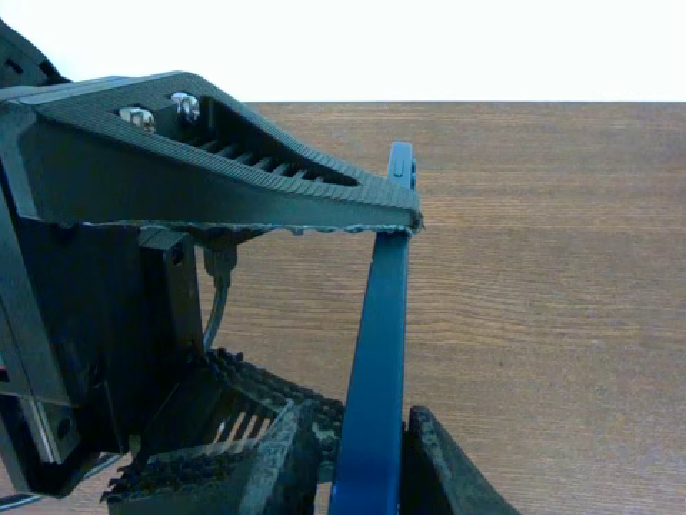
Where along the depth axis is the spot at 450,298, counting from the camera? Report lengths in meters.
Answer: Estimated at 0.383 meters.
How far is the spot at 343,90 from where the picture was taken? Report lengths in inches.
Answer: About 18.8 inches from the camera.
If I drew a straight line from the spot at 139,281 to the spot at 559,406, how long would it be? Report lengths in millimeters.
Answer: About 315 millimeters.
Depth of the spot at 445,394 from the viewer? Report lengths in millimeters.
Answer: 351 millimeters or so.
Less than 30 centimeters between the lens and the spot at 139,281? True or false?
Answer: True.
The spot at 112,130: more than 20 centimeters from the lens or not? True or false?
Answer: False.
